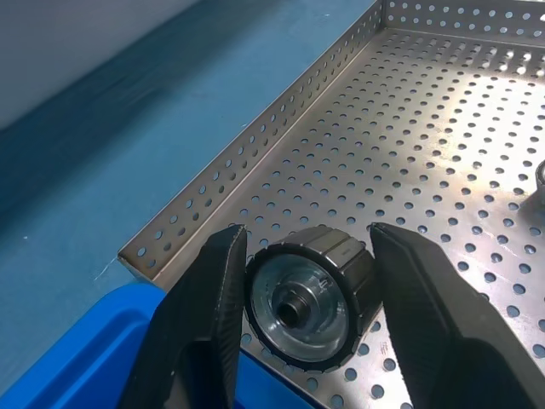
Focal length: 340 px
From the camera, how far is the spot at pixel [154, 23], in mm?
Roughly 459 millimetres from the viewpoint.
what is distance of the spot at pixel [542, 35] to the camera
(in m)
It's roughly 0.319 metres from the lens.
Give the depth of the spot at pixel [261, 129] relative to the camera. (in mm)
273 millimetres.
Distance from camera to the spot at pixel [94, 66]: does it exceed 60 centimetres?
no
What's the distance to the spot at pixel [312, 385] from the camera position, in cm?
I'd estimate 17.5 centimetres.
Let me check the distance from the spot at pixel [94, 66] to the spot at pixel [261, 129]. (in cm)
Approximately 27.3 centimetres.
